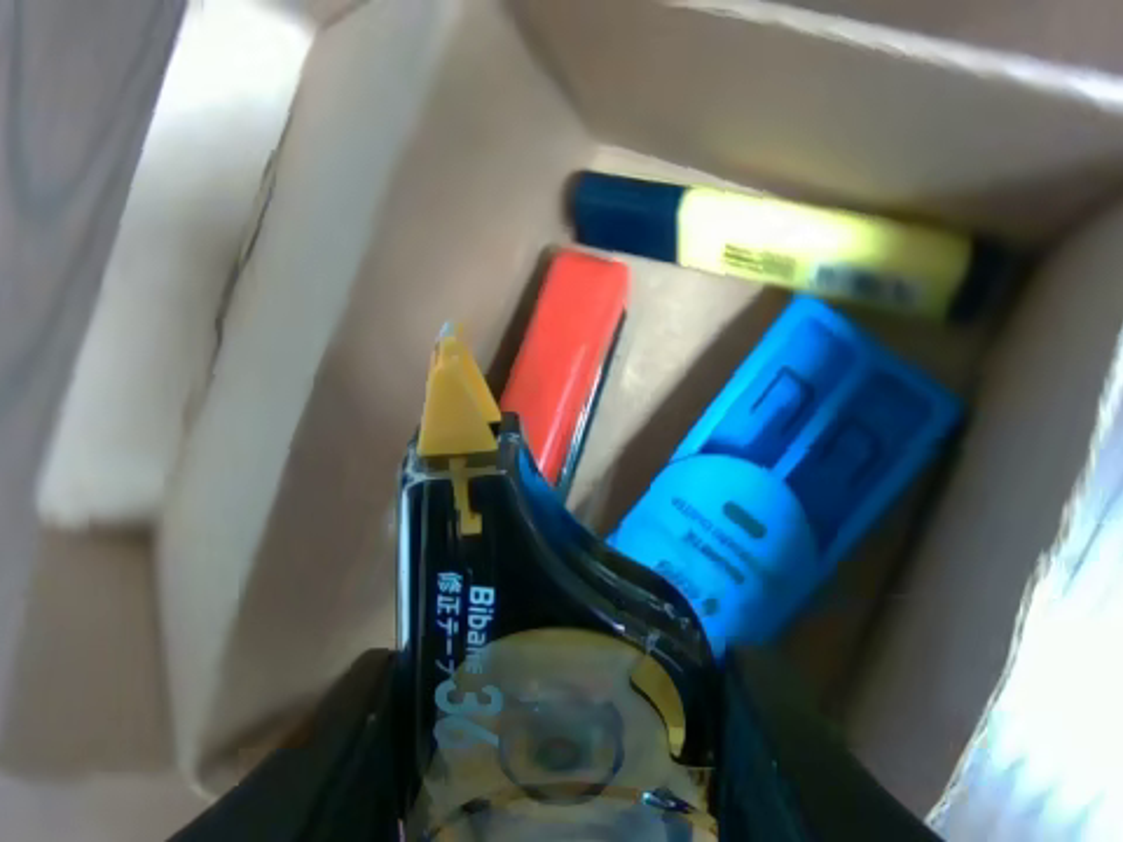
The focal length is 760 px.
Measured along its longest side, the yellow highlighter at (920,270) is about 11.7cm.
The true width of the yellow highlighter at (920,270) is 2.3cm.
Weighing the cardboard box at (473,97) against the blue case at (822,431) for camera distance, the nearer is the cardboard box.
